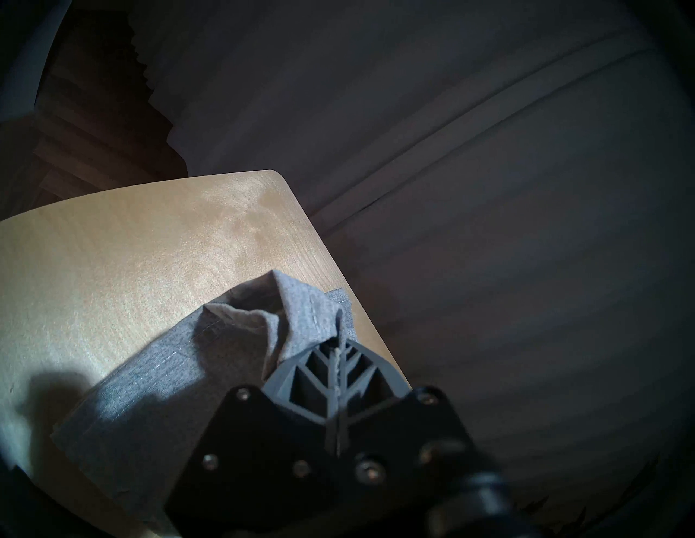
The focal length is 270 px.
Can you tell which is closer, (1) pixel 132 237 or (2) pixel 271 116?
(1) pixel 132 237

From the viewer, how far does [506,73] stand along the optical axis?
23.03 inches

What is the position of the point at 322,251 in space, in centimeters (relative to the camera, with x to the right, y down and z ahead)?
(-2.8, -2.3, 37.3)

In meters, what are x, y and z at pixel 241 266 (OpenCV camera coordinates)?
(-0.099, -0.001, 0.256)

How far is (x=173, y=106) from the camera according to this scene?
1.02 metres

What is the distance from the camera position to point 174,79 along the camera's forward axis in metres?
0.97

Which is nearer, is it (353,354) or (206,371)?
(353,354)

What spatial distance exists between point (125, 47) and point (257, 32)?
94.2cm

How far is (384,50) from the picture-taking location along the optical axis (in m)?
0.67

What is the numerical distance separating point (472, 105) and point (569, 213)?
0.40m

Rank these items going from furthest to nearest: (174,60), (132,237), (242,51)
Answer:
(174,60)
(242,51)
(132,237)

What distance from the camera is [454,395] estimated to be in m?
0.99

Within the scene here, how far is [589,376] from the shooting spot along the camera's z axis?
73.3 cm

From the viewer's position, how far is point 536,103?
58.8 cm

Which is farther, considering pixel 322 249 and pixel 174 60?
pixel 174 60

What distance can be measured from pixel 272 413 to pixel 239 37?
1.18 meters

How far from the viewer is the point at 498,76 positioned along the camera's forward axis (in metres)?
0.60

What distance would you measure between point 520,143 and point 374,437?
2.754 ft

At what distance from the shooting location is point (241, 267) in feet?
0.84

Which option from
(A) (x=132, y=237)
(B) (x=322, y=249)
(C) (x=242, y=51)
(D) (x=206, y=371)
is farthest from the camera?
(C) (x=242, y=51)

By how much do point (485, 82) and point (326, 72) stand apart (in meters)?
0.46

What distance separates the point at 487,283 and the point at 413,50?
723mm

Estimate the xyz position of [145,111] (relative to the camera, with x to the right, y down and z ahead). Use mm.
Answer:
(-897, -714, 1030)
